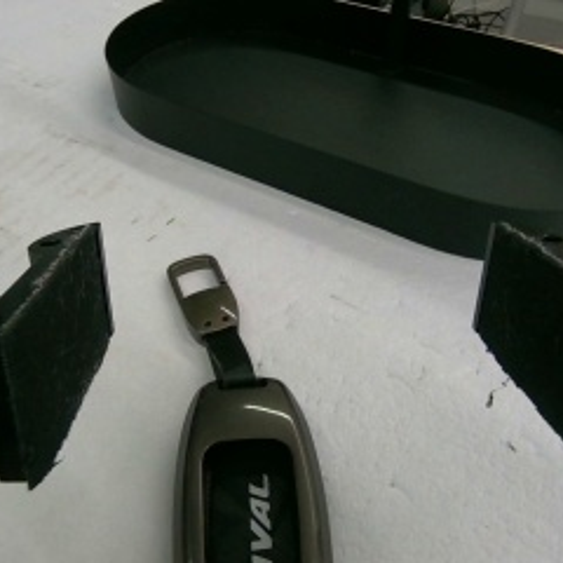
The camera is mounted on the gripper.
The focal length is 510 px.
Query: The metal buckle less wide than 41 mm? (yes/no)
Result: yes
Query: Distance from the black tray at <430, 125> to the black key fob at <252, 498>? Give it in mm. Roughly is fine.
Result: Roughly 232 mm in a straight line.
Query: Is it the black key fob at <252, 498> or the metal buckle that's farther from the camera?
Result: The metal buckle is further.
